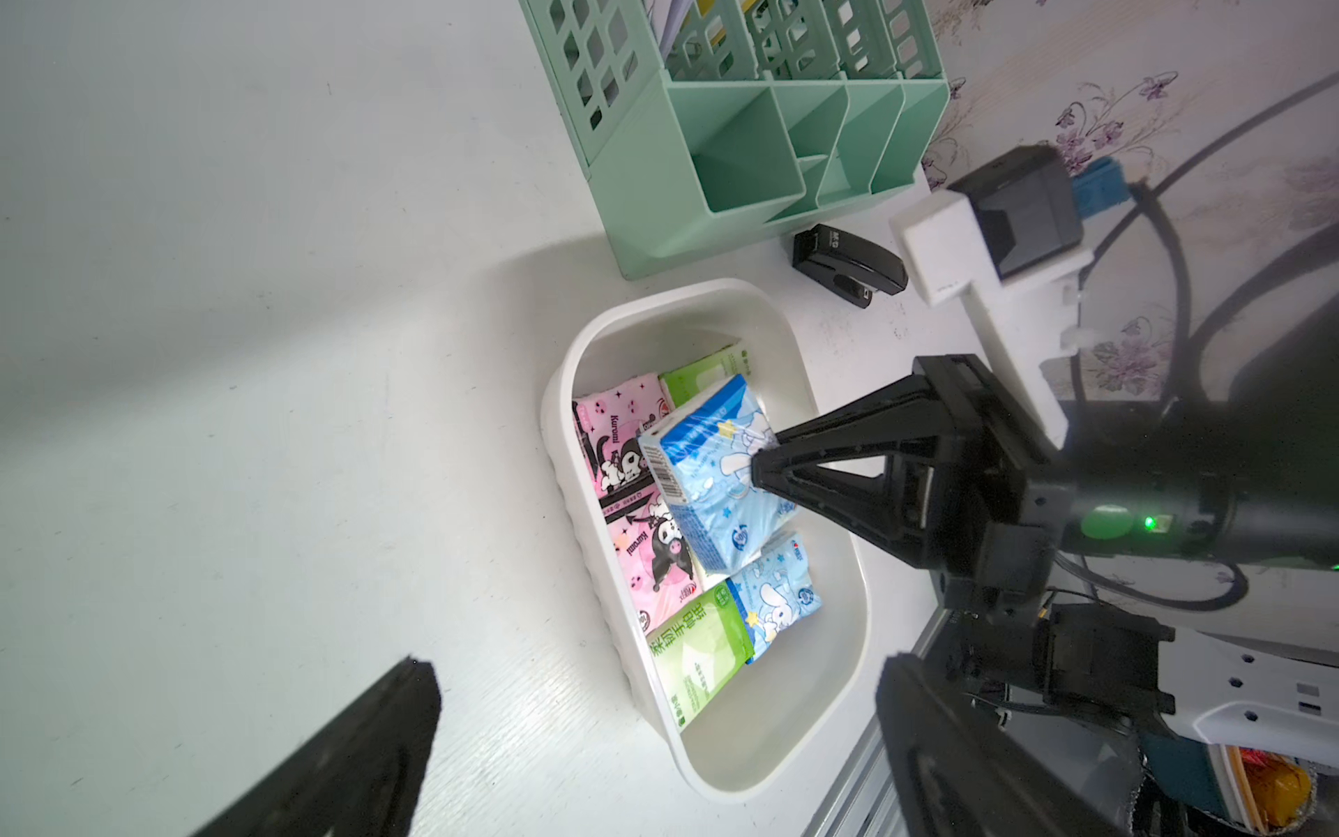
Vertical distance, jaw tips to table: 7.0 inches
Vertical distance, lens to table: 10.4 inches
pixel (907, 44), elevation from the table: 2.9 inches
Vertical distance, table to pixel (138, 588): 0.0 inches
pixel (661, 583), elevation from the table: 1.3 inches
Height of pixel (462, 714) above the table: 0.0 inches
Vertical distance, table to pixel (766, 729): 1.8 inches
